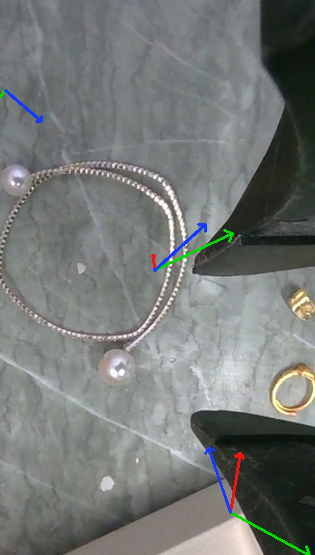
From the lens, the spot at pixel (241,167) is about 204 mm away.
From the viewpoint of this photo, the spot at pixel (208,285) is 204 mm away.
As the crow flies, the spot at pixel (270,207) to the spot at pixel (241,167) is 126 mm.
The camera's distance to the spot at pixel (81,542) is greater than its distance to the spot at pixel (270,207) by 113 mm.
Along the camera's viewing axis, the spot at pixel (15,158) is 184 mm out.
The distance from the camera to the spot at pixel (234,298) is 207 mm.
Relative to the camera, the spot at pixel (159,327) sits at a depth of 200 mm.
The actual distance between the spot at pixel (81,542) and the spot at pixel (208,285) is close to 131 mm.
